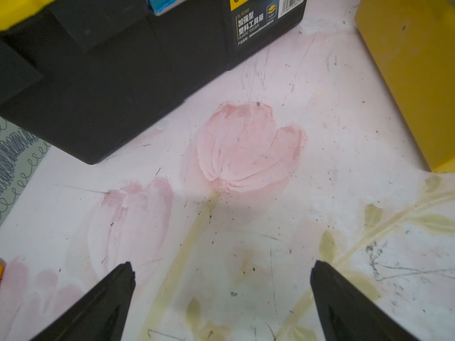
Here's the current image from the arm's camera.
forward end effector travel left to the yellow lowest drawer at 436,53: 10.4 cm
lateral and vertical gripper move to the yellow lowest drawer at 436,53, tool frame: 16.3 cm right and 9.4 cm up
